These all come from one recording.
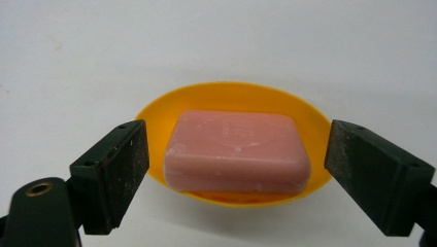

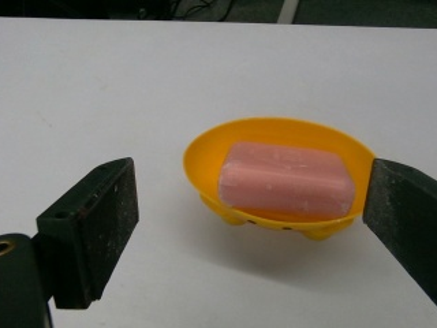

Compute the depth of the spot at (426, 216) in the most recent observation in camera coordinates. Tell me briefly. Close to 7.1cm.
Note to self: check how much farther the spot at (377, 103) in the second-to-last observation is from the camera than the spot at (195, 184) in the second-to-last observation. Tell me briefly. Depth difference is 7.0cm.
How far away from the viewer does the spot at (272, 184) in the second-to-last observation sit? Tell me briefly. Depth: 11.1cm.
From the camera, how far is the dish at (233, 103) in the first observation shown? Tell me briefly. It's 15.1cm away.
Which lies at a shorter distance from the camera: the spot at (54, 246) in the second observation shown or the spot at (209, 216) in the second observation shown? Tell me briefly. The spot at (54, 246) in the second observation shown sits closer.
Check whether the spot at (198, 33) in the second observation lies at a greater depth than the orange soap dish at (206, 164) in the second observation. Yes
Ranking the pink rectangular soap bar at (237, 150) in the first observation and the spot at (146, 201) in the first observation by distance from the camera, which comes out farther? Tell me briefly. The spot at (146, 201) in the first observation is further.
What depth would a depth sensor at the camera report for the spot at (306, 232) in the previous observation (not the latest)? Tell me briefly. About 15.9cm from the camera.
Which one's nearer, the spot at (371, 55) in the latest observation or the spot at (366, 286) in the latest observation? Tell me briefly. The spot at (366, 286) in the latest observation sits closer.
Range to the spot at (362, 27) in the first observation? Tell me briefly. 21.3cm or so.
